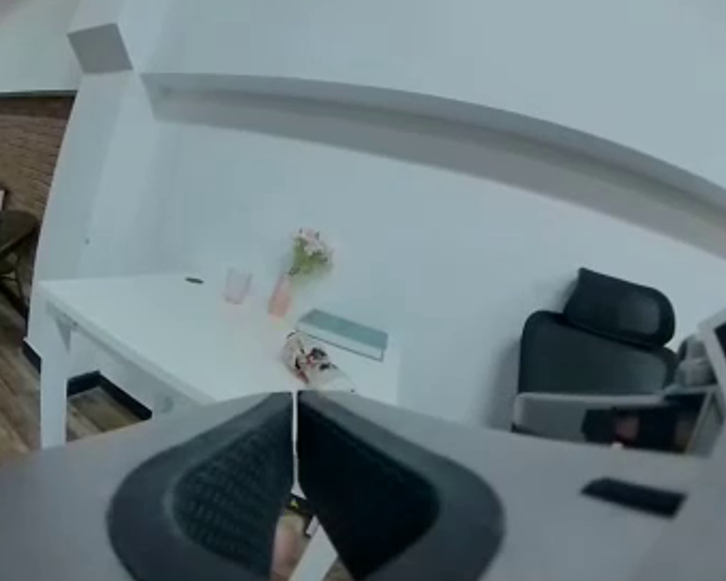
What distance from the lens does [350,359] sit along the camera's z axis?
829 mm

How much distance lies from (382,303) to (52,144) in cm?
205.4

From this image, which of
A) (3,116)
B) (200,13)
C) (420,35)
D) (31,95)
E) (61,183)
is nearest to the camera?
(420,35)

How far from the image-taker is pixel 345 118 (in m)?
0.965

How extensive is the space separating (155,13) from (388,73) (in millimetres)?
1026

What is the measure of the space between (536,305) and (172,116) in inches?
59.45

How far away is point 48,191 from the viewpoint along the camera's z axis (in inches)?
49.01

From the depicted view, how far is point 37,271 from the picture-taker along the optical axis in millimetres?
1046

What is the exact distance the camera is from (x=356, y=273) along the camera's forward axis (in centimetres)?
102.1

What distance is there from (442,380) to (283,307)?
0.535m

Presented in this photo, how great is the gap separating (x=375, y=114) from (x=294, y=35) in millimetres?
372

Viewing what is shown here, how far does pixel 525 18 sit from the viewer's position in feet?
2.344

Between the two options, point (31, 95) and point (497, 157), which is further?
point (31, 95)

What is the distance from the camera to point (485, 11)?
726mm

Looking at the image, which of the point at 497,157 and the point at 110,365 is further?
the point at 110,365

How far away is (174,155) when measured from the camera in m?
1.072

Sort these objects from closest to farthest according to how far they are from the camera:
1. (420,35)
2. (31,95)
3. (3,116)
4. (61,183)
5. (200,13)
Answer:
(420,35) → (200,13) → (61,183) → (31,95) → (3,116)

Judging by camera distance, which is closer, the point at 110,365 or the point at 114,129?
the point at 114,129

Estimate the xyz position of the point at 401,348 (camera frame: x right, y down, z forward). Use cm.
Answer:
(12.0, 17.9, 103.2)

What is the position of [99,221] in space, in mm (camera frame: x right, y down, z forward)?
(-1040, -241, 993)

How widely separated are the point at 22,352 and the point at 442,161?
212.4 cm

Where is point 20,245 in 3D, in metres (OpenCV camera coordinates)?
(-1.736, -0.149, 1.074)

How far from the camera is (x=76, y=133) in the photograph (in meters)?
0.939
